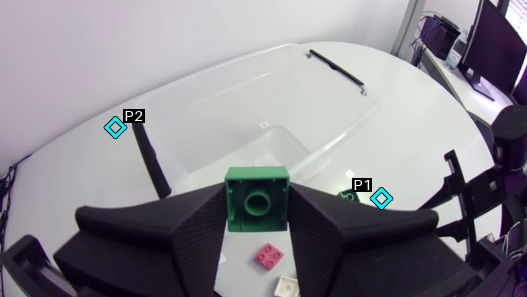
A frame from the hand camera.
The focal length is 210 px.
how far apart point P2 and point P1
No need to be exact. 612mm
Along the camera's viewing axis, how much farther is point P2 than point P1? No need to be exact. 62mm
